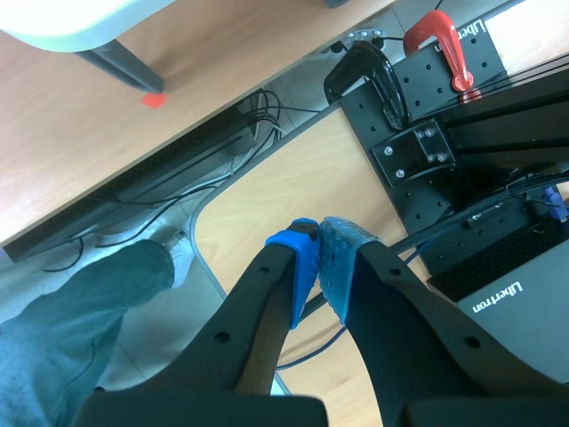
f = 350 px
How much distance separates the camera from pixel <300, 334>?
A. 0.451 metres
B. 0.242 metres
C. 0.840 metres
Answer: A
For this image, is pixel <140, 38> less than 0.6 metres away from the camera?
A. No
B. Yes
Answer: B
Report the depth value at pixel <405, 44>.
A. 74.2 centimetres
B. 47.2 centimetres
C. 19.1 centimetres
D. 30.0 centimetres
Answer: B
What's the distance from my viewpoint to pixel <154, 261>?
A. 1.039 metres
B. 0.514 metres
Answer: A
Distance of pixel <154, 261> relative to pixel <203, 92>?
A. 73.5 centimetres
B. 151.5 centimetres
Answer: A
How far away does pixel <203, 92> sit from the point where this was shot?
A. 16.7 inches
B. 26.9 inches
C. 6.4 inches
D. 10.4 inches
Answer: A
